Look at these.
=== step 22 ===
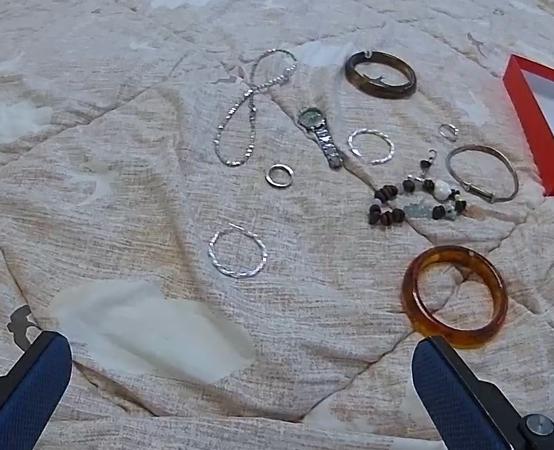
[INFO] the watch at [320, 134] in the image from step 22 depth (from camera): 0.329 meters
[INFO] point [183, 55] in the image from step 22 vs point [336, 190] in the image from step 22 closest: point [336, 190] in the image from step 22
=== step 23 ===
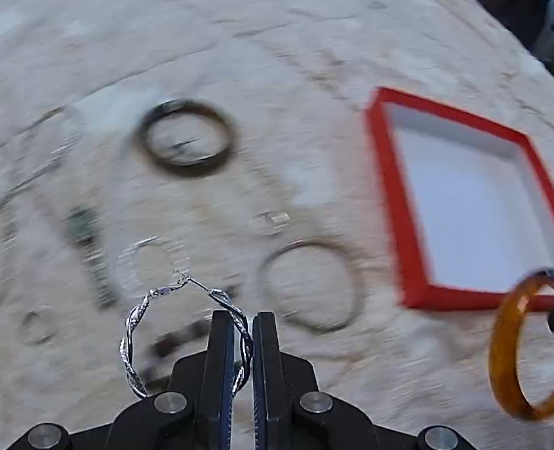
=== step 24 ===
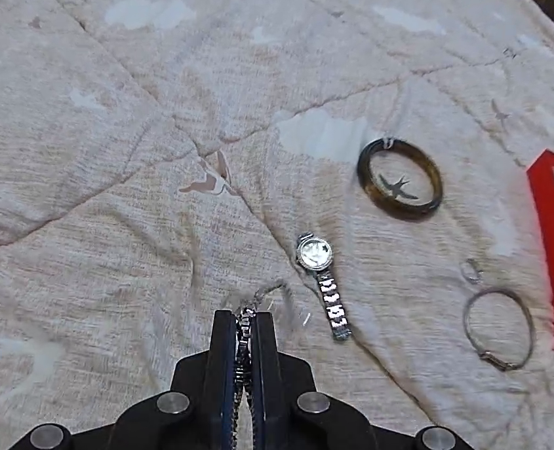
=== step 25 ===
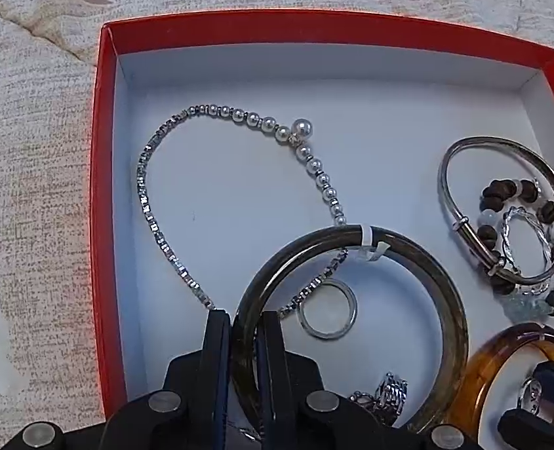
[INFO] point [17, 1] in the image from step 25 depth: 0.145 meters
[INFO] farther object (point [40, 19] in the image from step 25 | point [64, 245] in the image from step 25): point [40, 19] in the image from step 25
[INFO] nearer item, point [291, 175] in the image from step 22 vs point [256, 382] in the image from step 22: point [256, 382] in the image from step 22
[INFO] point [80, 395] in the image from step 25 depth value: 0.107 meters
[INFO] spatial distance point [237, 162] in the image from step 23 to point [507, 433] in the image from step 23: 0.283 meters
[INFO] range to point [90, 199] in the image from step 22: 0.275 meters
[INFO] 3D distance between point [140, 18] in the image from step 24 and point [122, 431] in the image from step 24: 0.429 meters
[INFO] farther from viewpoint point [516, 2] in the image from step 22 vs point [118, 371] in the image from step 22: point [516, 2] in the image from step 22
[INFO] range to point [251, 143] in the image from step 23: 0.312 meters
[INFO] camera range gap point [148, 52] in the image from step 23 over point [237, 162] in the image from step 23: 0.055 meters
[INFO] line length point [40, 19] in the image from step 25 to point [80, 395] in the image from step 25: 0.158 meters
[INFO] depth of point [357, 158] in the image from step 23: 0.335 meters
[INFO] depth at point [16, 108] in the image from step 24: 0.271 meters
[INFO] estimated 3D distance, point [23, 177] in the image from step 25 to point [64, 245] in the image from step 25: 0.031 meters
